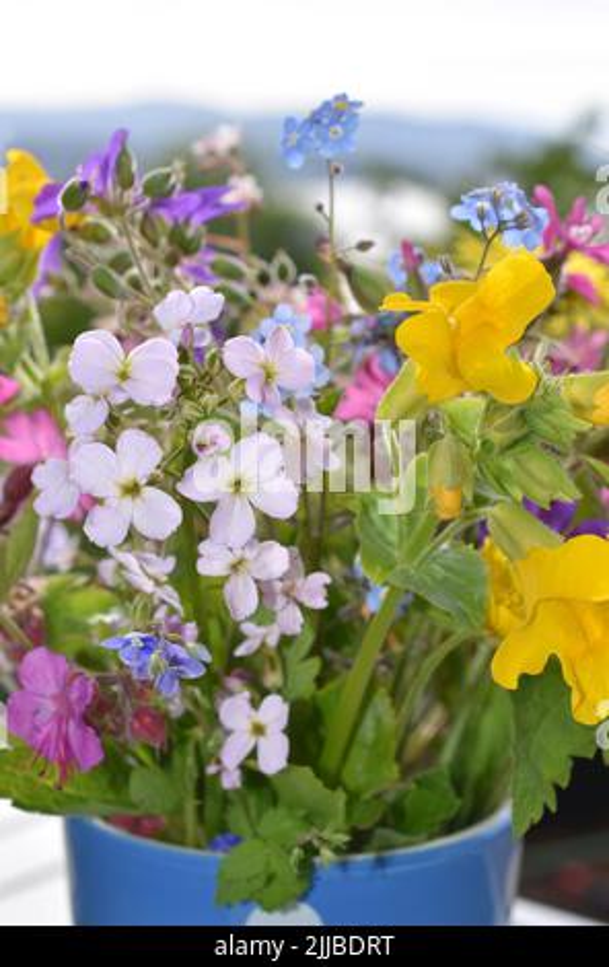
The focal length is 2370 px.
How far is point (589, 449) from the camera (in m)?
0.432
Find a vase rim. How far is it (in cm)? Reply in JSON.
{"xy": [365, 856], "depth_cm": 47.0}
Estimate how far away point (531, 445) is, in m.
0.397
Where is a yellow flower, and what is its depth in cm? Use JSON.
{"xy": [476, 330], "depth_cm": 38.8}
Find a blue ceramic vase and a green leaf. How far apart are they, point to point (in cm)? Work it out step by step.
Blue ceramic vase: at (330, 900), depth ≈ 47.1 cm
Green leaf: at (544, 743), depth ≈ 43.9 cm
Difference in the image plane ≈ 5.2 cm
Depth difference = 47.1 - 43.9 = 3.2 cm
Distance = √(difference in the image plane² + depth difference²) = √(5.2² + 3.2²) = 6.1 cm
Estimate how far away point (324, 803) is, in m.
0.454
